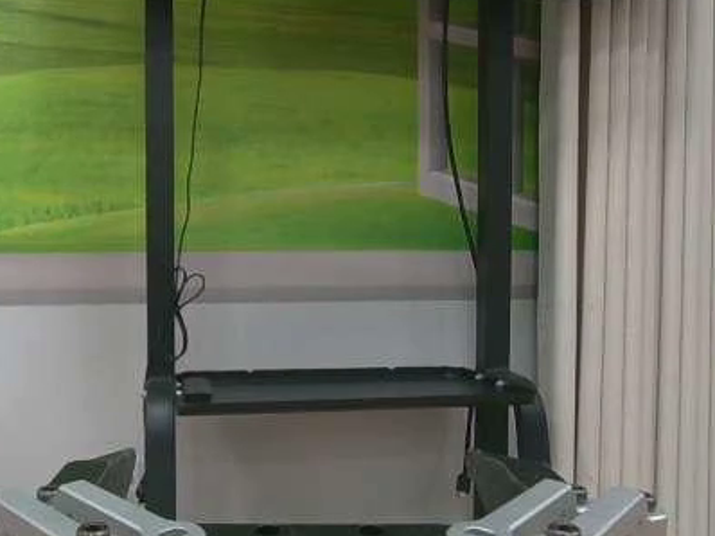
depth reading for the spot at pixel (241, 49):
115.0 centimetres.
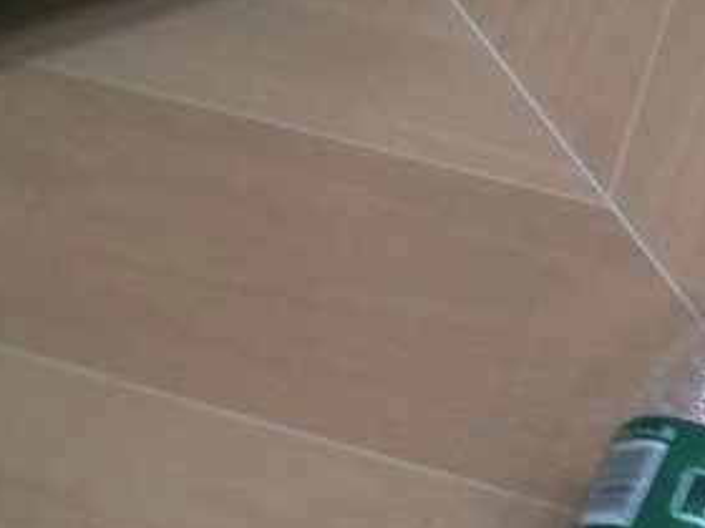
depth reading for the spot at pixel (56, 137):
45.9 centimetres.
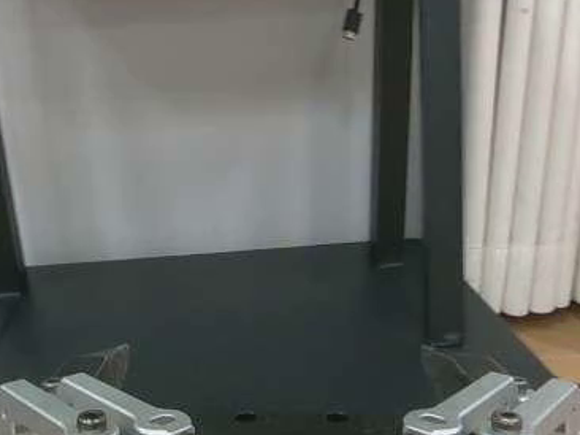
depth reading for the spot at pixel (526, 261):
84.3 centimetres.
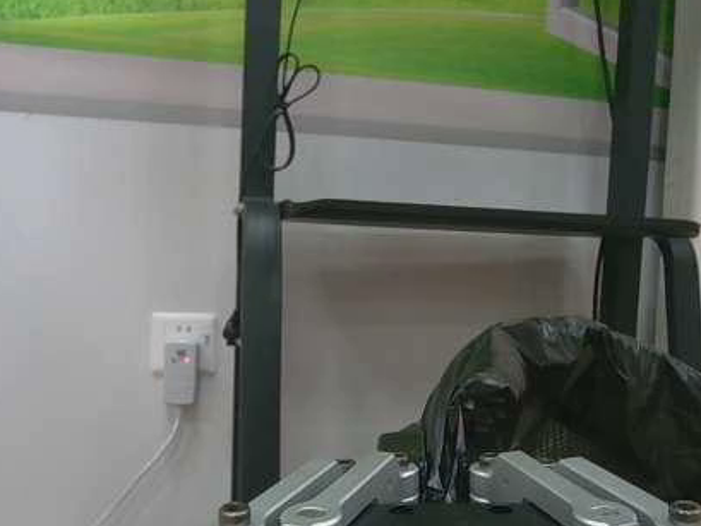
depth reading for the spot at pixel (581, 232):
76.9 centimetres.
